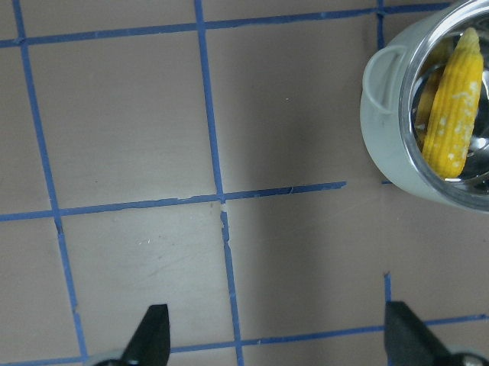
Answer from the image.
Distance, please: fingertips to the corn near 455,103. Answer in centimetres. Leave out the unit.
38.9
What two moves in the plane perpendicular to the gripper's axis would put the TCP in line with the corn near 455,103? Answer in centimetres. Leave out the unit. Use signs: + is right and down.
(23.7, -12.4)
